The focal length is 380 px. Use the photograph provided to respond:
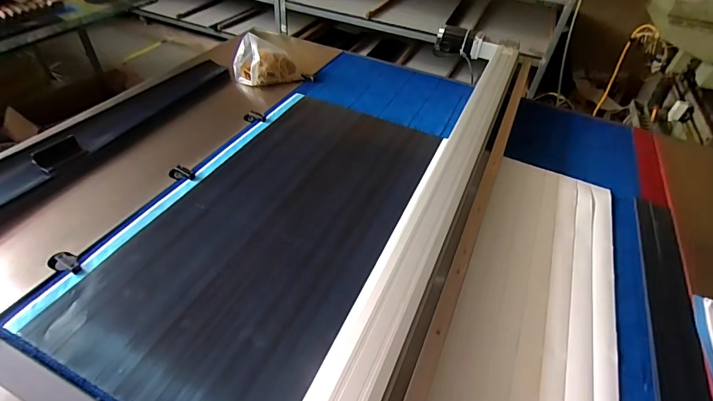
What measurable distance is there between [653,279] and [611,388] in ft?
0.96

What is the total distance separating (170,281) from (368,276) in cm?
37.5

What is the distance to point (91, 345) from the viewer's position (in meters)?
0.62

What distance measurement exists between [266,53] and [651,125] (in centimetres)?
204.4

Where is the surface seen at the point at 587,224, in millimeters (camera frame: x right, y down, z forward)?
(539, 57, 879)

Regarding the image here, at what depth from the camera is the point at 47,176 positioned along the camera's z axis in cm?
84.7

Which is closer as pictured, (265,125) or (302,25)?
(265,125)

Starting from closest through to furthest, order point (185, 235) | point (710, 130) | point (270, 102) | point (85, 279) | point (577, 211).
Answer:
point (85, 279), point (185, 235), point (577, 211), point (270, 102), point (710, 130)

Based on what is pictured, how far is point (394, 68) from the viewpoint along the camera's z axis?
1398mm

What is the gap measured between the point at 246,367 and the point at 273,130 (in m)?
0.65

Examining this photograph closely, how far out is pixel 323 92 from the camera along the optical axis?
3.948 ft

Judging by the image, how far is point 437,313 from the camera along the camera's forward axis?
0.60 meters

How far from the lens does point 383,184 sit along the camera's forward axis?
0.93 m

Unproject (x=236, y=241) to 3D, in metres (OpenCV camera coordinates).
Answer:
(-0.250, 0.085, 0.783)

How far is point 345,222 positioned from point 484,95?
58.8 centimetres

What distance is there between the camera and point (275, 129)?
105.3 centimetres

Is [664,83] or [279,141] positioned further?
[664,83]

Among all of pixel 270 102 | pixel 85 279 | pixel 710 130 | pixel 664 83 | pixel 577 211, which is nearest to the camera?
pixel 85 279

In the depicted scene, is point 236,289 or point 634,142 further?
point 634,142

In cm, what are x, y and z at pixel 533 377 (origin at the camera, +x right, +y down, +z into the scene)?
(29.0, 28.9, 61.8)

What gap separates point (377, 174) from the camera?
970 mm

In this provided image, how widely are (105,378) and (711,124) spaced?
7.588ft

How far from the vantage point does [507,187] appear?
3.070 feet
